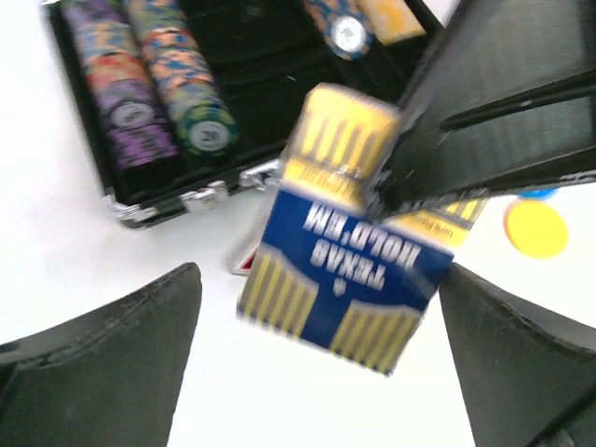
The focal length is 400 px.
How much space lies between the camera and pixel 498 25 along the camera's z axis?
10.3 centimetres

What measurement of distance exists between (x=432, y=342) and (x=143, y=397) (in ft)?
0.71

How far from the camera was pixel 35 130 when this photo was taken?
0.32 metres

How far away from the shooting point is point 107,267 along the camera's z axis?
28.4 centimetres

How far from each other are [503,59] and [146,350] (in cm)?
12.3

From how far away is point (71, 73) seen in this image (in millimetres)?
302

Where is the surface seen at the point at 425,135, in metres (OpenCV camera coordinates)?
(0.038, -0.026, 0.118)

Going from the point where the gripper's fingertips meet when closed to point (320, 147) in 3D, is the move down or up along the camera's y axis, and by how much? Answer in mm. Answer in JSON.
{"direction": "up", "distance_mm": 43}

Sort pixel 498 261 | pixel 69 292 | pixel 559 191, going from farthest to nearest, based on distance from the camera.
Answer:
pixel 559 191 > pixel 498 261 > pixel 69 292

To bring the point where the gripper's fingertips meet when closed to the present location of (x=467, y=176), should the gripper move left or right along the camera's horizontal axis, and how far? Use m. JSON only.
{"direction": "right", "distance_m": 0.044}

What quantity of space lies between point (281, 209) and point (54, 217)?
9.04 inches

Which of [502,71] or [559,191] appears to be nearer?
[502,71]

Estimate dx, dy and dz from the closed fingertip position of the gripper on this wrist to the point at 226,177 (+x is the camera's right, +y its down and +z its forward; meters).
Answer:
(-0.055, -0.049, 0.121)

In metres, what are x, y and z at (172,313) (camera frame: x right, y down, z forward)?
(-0.038, 0.027, 0.124)

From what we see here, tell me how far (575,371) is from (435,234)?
0.227ft

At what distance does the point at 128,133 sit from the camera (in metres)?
0.28

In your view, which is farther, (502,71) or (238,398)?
(238,398)

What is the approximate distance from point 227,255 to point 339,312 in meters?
0.16

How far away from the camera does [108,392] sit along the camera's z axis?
8.8 cm

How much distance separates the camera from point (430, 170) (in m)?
0.12

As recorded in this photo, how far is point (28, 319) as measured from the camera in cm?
26.8

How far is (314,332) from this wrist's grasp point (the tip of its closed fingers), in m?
0.02

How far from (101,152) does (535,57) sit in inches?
10.35

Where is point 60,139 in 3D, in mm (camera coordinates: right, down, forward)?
(-184, -65, 321)

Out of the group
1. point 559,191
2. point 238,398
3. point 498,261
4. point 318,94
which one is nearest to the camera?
point 318,94

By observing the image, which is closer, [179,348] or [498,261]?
[179,348]

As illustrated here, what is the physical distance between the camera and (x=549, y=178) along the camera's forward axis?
10.9cm
